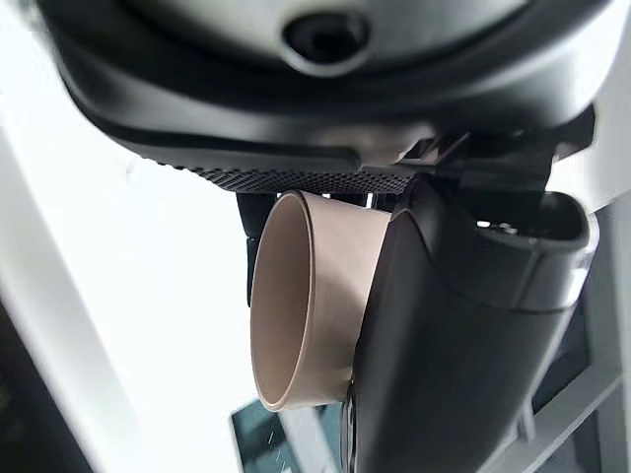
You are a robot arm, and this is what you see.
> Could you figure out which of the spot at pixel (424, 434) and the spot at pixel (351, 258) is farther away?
The spot at pixel (351, 258).
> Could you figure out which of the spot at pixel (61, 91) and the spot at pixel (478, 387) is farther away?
The spot at pixel (61, 91).
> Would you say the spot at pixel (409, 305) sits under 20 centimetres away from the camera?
Yes.
